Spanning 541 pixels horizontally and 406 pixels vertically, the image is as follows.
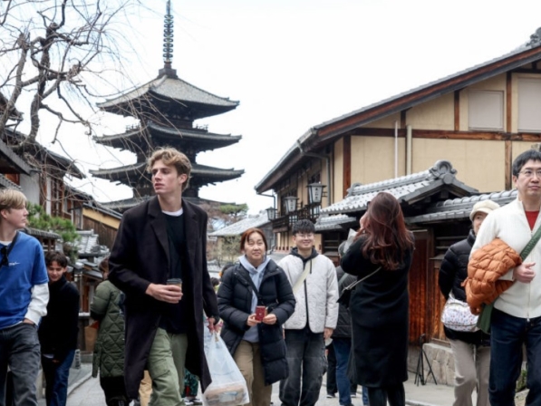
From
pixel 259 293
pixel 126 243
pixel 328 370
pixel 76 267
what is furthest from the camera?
pixel 76 267

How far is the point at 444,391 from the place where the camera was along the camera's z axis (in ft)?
38.5

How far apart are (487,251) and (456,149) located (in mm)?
17383

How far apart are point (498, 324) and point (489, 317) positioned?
7cm

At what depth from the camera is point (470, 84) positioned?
21.9 m

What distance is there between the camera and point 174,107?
153ft

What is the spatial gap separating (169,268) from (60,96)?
674cm

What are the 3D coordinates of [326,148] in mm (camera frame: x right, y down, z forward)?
(1631, -1590, 23131)

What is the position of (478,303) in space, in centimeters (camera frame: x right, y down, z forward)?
(135, 65, 516)

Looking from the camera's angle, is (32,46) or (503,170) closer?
(32,46)

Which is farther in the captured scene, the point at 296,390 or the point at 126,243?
the point at 296,390

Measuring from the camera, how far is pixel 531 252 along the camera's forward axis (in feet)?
16.6

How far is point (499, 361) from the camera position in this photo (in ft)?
16.9

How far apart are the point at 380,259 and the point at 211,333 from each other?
56.0 inches

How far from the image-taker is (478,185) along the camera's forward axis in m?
22.1

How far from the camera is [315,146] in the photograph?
72.4ft

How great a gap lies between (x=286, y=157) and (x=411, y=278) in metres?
12.2

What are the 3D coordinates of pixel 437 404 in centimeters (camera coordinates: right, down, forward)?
(204, 246, 971)

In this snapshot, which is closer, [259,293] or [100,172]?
[259,293]

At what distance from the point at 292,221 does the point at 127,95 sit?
19554 mm

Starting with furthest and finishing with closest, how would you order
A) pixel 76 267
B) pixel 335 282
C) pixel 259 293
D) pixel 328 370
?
pixel 76 267
pixel 328 370
pixel 335 282
pixel 259 293

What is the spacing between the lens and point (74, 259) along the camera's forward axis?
1871 centimetres

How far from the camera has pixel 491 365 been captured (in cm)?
527
